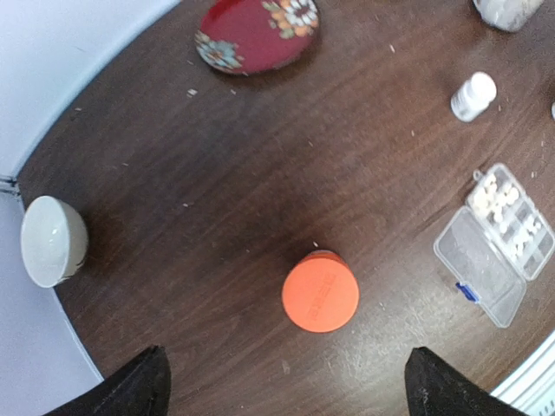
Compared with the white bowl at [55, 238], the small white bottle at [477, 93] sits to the right in the photo.
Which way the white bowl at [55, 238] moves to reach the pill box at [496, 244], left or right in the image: right.
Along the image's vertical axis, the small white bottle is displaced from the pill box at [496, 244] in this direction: up.
